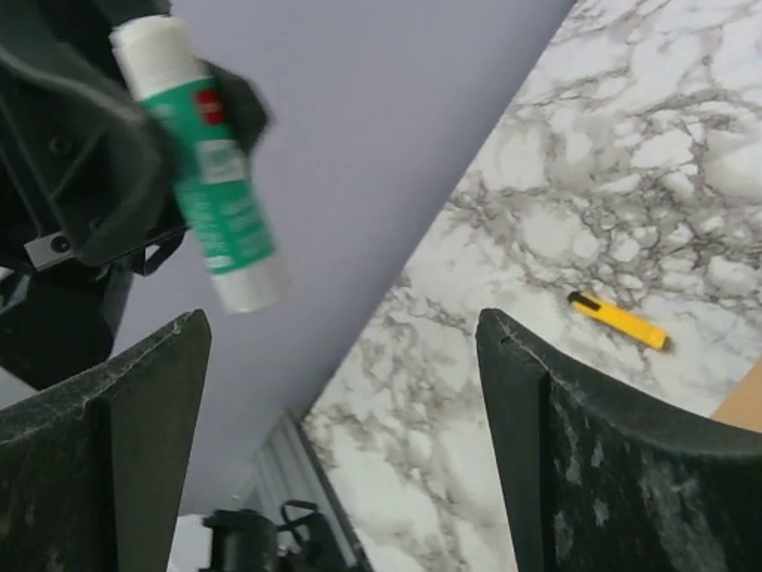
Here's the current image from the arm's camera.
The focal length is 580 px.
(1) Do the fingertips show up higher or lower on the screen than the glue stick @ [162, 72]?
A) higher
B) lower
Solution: B
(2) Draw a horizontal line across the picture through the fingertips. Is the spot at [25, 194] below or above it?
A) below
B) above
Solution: B
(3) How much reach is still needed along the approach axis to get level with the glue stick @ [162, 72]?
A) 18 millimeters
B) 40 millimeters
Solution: B
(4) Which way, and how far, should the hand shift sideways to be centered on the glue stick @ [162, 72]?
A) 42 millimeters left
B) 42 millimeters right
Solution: A
